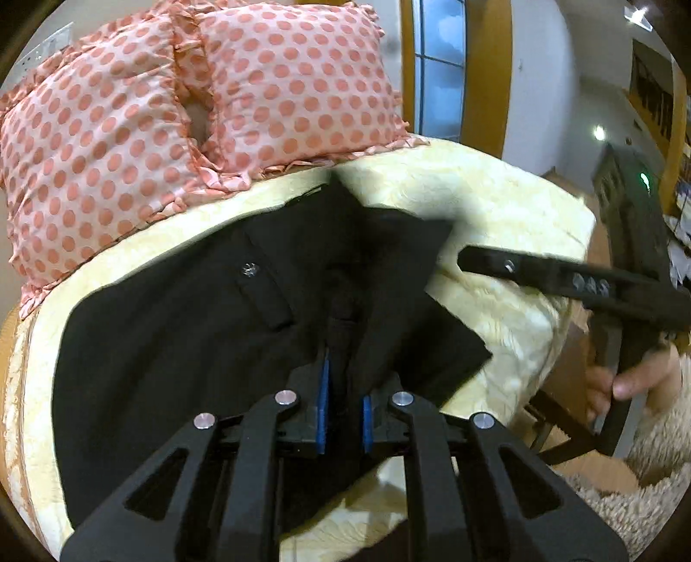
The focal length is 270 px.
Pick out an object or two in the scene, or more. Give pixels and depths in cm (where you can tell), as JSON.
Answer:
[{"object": "black pants", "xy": [182, 359], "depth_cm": 14.9}, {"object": "button", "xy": [249, 269], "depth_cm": 19.8}, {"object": "shaggy rug", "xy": [639, 515]}, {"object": "window", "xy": [439, 65]}, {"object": "pale yellow bedspread", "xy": [497, 225], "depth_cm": 28.7}]

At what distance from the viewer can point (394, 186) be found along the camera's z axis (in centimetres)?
36.8

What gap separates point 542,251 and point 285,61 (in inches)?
19.21

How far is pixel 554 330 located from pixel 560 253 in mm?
131

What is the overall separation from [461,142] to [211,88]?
1.692 m

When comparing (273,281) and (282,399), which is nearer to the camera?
(282,399)

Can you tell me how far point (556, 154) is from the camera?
2.268 metres

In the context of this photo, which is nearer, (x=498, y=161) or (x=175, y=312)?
(x=175, y=312)

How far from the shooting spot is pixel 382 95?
1.492ft

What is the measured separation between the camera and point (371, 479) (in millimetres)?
115

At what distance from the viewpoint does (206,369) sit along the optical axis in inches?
5.89

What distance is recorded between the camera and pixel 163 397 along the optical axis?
0.418ft

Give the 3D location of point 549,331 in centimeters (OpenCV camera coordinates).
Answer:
(17.2, 4.1, 17.2)

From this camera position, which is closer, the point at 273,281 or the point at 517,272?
the point at 517,272

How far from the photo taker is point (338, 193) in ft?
0.767

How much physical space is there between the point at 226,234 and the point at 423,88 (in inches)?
57.52

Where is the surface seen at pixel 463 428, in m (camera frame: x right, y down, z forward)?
(0.037, 0.046, 0.068)

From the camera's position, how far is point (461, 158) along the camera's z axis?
485 mm
